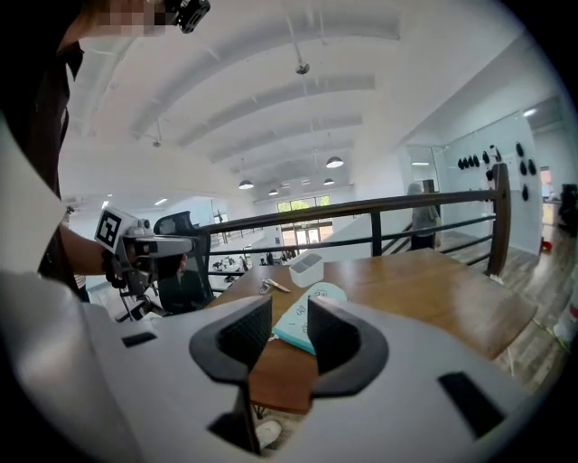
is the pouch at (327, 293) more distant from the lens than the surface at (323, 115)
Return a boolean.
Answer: false
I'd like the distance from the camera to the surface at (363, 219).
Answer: roughly 7.0 feet
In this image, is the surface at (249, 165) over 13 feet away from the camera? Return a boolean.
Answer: true
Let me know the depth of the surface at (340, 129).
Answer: roughly 12.2 feet
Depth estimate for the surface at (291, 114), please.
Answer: roughly 10.0 feet
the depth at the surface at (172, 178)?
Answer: roughly 11.1 feet
